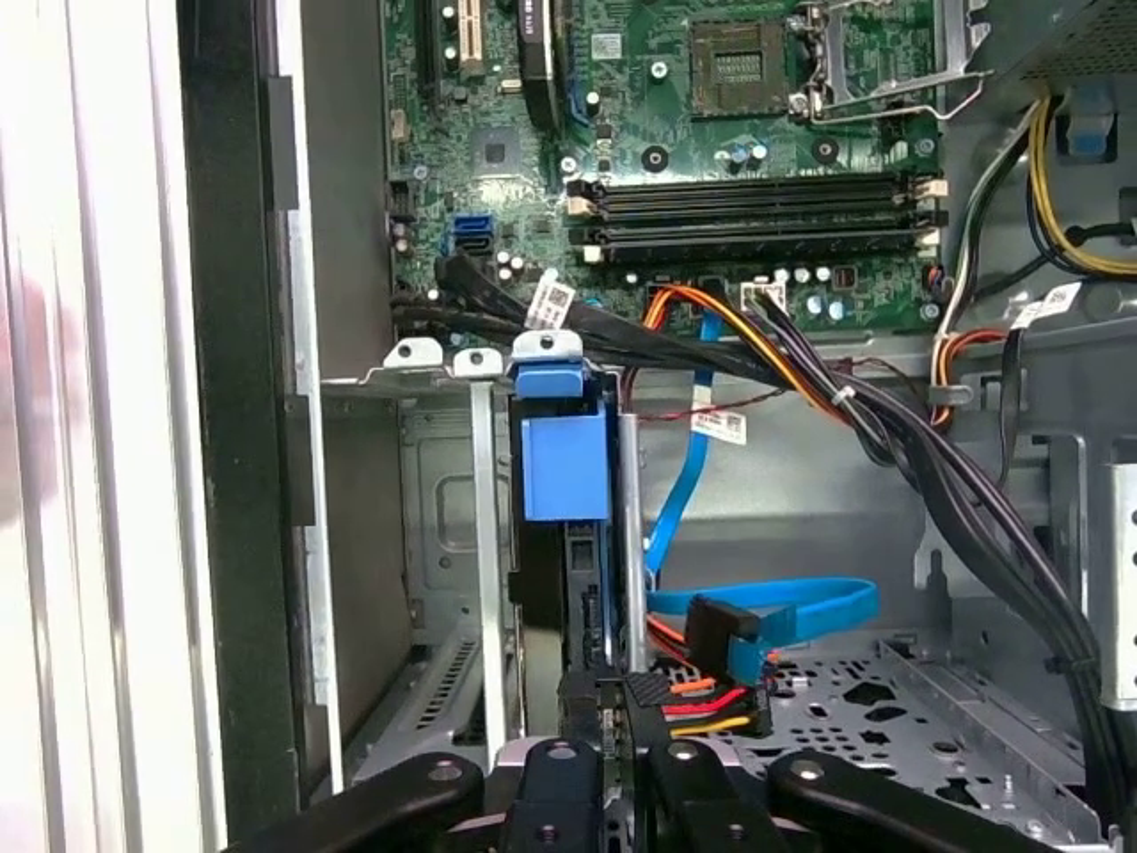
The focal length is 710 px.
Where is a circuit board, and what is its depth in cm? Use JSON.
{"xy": [677, 87], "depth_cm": 31.3}
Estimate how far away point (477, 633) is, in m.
0.329
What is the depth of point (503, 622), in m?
0.187
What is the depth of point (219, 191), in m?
0.163
